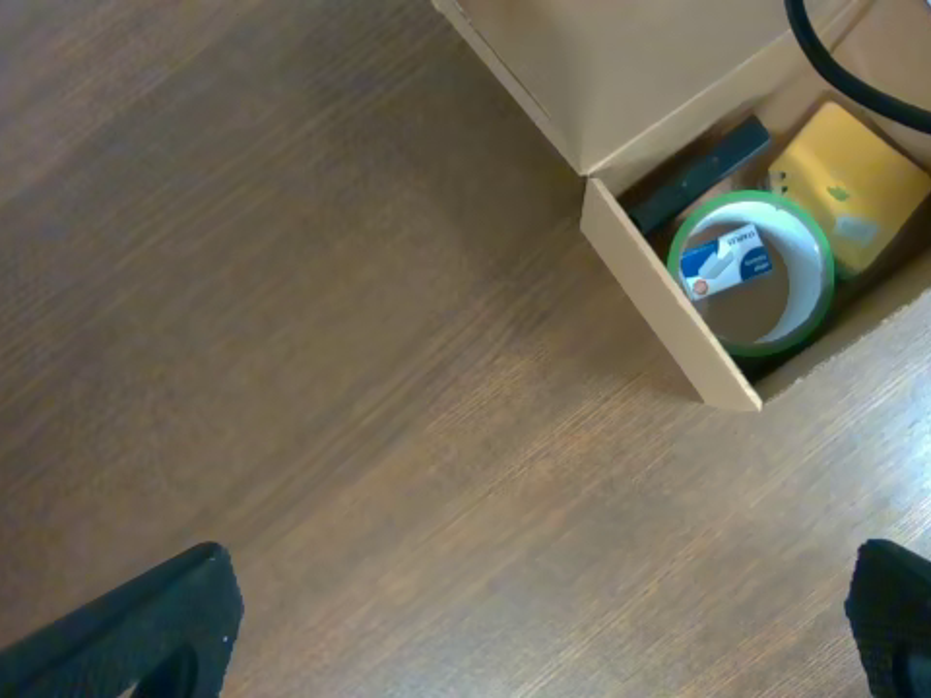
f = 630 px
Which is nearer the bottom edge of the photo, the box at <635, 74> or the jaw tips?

The jaw tips.

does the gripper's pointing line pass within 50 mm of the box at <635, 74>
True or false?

False.

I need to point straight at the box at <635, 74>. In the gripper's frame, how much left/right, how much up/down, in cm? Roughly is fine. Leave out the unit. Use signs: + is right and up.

[4, 6]

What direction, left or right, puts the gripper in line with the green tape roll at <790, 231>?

right

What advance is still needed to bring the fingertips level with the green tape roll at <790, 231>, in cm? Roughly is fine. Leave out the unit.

27

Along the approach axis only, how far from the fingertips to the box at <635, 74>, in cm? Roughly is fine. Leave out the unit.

25

